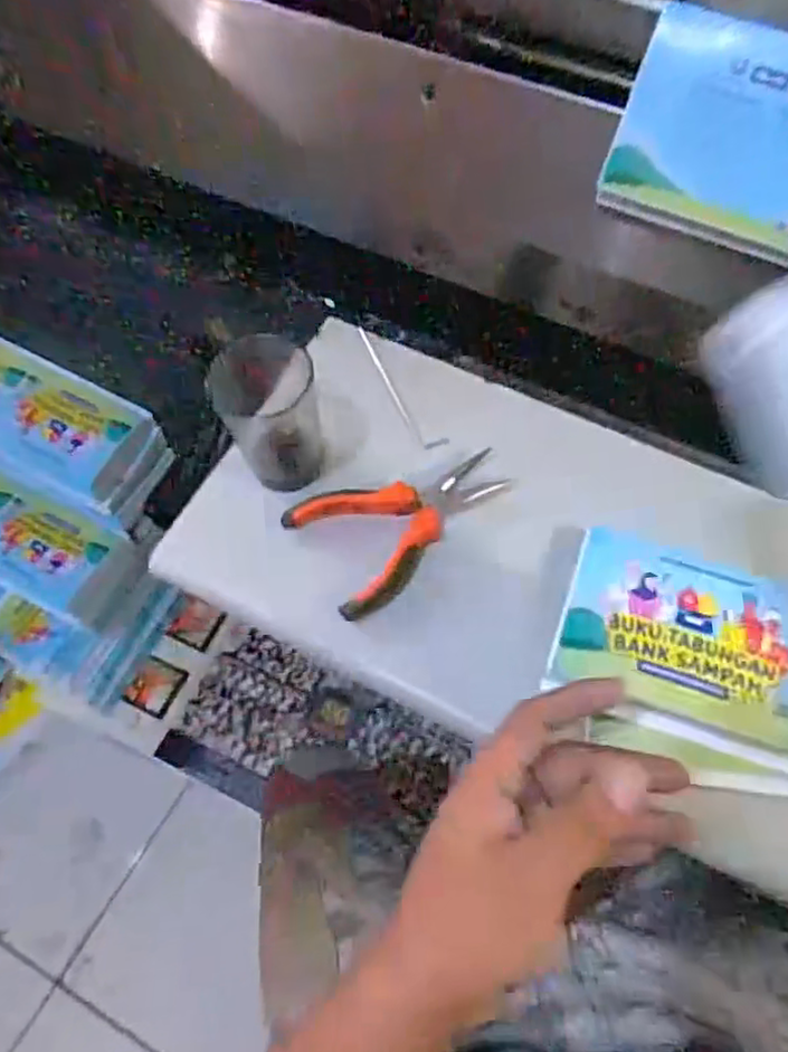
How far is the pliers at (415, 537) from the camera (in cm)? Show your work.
Edges: (280, 520), (510, 480)
Real size parallel to the image plane ≈ 15.9 cm
Size in pixels = √((510 - 280)² + (520 - 480)²) = 233 px
Focal length ≈ 740 px
Distance from the camera = focal length · real size / size in pixels = 740 · 15.9 / 233 = 50.5 cm
